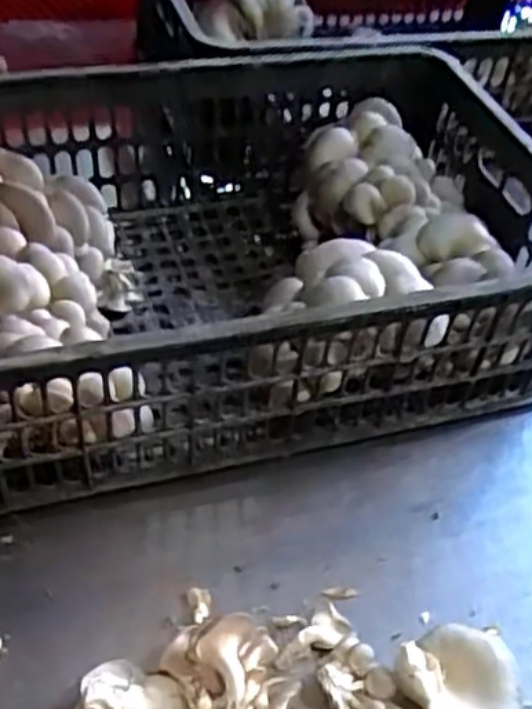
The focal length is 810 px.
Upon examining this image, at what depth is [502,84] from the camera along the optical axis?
102.5cm

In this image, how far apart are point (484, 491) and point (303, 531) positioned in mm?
166

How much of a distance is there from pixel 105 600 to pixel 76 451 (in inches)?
4.79

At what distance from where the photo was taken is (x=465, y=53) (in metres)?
0.98

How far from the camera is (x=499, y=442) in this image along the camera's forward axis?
0.74 metres

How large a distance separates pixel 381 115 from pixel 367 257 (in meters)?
0.22

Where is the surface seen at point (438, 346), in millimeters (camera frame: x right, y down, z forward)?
(145, -3, 692)

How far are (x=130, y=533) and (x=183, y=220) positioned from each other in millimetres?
426

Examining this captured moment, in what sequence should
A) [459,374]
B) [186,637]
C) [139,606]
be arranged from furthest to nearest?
[459,374]
[139,606]
[186,637]

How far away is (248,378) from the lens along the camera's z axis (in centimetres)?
65.2

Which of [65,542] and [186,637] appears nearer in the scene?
[186,637]

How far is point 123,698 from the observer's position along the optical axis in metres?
0.48

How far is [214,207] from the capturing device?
3.205 feet

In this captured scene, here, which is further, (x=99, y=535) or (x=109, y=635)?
(x=99, y=535)

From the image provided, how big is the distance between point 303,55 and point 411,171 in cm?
18.1

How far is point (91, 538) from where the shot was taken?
25.38 inches

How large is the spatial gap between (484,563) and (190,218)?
52.3 cm

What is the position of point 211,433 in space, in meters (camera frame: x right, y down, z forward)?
(-0.047, 0.071, 0.703)

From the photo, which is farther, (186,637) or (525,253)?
(525,253)

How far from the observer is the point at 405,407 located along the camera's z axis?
2.424ft

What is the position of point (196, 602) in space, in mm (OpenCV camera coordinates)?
(-53, 188, 593)

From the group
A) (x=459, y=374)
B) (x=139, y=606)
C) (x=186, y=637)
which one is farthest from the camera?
(x=459, y=374)

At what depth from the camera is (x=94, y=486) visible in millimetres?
667
